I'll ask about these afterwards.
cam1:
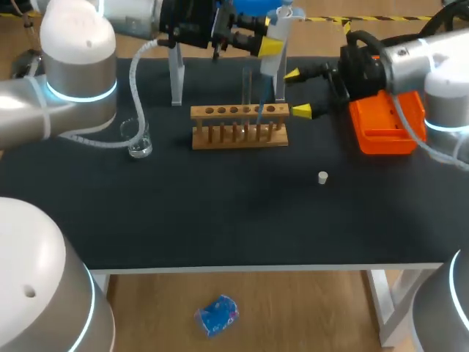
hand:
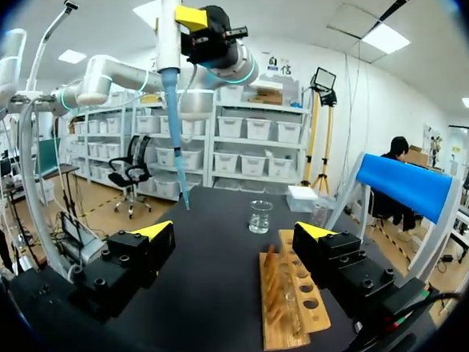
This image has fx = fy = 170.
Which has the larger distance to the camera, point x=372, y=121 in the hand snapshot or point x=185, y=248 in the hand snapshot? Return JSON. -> {"estimate": "point x=372, y=121 in the hand snapshot"}
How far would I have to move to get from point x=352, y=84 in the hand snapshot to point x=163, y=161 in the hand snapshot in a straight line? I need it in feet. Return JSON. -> {"estimate_ft": 10.3}
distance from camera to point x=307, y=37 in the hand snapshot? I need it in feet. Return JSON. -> {"estimate_ft": 5.6}
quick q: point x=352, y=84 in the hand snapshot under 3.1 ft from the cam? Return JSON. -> {"estimate": false}
